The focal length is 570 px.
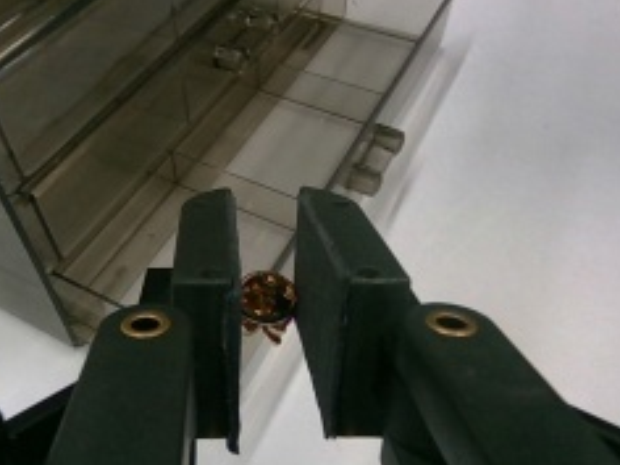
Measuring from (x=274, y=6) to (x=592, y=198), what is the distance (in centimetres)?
15.1

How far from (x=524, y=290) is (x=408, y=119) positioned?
0.10 metres

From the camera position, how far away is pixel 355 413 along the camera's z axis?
0.09m

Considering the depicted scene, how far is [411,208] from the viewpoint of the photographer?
239 mm

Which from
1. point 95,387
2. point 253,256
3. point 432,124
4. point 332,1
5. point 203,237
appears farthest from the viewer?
point 332,1

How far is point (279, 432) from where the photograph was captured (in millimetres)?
175

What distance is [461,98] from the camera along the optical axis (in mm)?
287

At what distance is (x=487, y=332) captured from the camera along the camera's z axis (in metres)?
0.08

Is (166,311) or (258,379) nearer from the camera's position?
(166,311)

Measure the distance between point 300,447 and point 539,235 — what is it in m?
0.13

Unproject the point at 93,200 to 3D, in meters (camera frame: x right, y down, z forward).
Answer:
(-0.067, -0.010, 0.168)

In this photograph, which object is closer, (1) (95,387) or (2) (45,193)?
(1) (95,387)

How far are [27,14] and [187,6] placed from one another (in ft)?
0.20

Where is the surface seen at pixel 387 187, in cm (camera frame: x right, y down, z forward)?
(3.1, -1.8, 24.6)

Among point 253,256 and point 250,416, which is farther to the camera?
point 253,256

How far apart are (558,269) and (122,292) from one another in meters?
0.16

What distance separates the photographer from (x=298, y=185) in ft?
0.80

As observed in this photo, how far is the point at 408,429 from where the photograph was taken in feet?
0.26

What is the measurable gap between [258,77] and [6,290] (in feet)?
0.45

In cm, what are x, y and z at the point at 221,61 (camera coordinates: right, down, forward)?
(-3.3, -6.3, 21.3)

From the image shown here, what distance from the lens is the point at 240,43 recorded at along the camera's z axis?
0.22 meters

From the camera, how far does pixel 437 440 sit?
6.8 centimetres

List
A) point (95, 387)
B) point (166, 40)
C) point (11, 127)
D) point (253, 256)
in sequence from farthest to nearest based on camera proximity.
point (253, 256) > point (166, 40) > point (11, 127) > point (95, 387)
